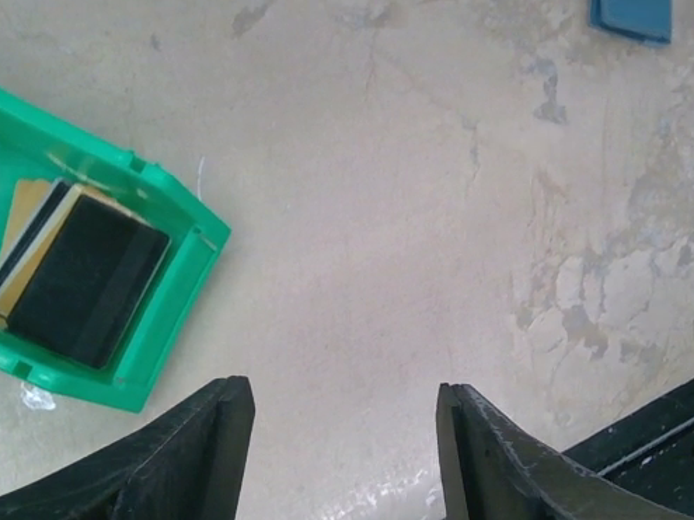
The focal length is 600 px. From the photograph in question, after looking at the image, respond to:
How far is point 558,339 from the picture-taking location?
455 mm

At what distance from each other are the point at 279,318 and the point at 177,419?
29.0 centimetres

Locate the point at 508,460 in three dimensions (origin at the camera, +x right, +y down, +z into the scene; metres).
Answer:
(0.025, 0.031, 0.090)

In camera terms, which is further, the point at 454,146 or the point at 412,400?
the point at 454,146

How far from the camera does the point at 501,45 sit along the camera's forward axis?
0.48 m

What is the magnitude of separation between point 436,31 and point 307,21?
101mm

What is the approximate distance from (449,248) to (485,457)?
0.35 meters

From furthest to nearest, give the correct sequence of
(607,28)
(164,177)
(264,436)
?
(607,28) > (264,436) > (164,177)

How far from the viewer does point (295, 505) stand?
0.38 metres

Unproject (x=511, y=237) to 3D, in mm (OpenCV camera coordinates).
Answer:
(126, -17, 457)

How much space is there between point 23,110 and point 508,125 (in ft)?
1.09

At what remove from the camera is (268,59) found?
42.5 cm

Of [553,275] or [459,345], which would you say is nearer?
[459,345]

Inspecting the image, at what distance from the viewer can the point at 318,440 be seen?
0.39 meters

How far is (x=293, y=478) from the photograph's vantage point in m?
0.39

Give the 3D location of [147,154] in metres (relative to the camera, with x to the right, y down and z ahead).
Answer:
(-0.126, -0.066, 0.392)

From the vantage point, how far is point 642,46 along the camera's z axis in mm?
522

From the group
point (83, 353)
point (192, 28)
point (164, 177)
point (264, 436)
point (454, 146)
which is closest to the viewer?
point (164, 177)

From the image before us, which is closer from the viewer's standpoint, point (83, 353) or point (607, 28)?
point (83, 353)

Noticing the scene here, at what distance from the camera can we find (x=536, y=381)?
0.44 meters

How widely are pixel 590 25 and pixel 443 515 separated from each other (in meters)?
0.41

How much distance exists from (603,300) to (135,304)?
348mm

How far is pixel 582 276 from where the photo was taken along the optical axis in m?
0.47
